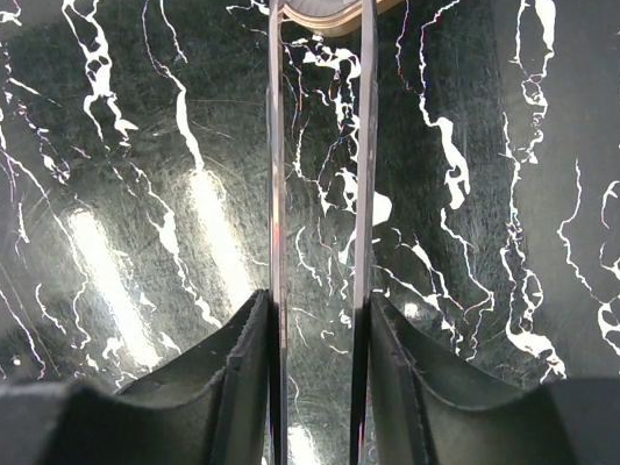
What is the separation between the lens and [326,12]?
0.18 metres

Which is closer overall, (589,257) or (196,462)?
(196,462)

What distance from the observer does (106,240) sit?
0.30 m

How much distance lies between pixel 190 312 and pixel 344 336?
0.10 m

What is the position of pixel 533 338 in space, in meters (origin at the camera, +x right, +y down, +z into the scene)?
(0.142, 0.068, 0.283)

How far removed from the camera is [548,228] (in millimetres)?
258

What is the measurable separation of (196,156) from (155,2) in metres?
0.08

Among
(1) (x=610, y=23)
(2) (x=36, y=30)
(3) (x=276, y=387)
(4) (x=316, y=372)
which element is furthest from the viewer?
(4) (x=316, y=372)

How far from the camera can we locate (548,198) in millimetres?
253

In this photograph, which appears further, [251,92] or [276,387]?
[251,92]

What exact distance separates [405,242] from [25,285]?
10.25 inches

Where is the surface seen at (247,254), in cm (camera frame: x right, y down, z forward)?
(-3.9, 1.4, 28.8)

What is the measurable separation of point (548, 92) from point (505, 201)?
6.2 centimetres

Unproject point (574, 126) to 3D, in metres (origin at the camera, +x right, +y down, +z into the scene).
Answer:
(0.141, -0.057, 0.238)

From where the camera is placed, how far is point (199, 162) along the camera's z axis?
272mm

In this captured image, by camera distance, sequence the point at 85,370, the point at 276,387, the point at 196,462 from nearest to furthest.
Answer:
the point at 196,462 < the point at 276,387 < the point at 85,370

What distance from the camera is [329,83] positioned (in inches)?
9.74

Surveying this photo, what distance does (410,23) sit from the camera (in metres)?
0.23

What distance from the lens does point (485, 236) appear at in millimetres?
265

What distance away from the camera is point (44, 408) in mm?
34

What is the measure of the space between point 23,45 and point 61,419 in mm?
293

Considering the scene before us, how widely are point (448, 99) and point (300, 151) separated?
8.6 cm

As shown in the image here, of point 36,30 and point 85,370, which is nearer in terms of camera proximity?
point 36,30
